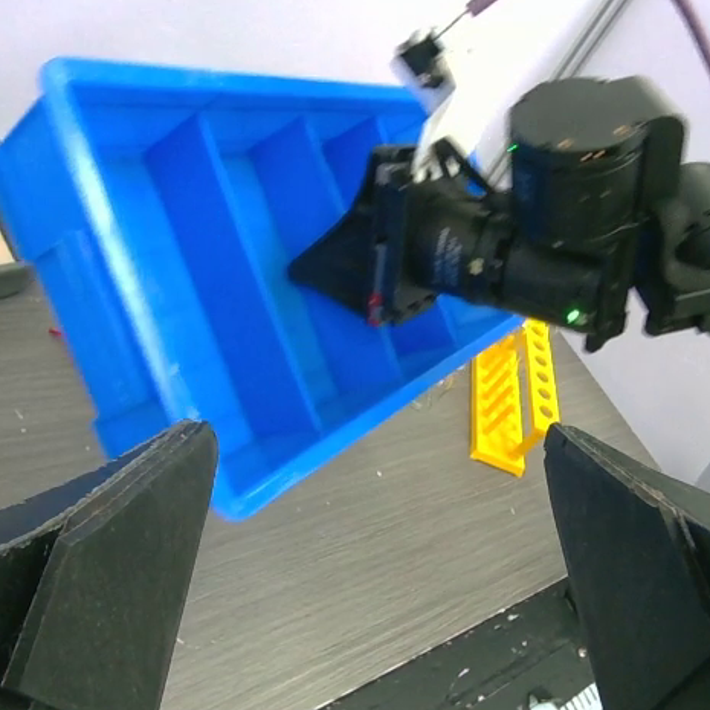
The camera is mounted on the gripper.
Is the blue bin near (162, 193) left or right of the gripper, and by how much? Report lengths in meters.
Left by 0.125 meters
In this picture, how far from the camera is the blue bin? Report lengths in meters.
0.337 meters
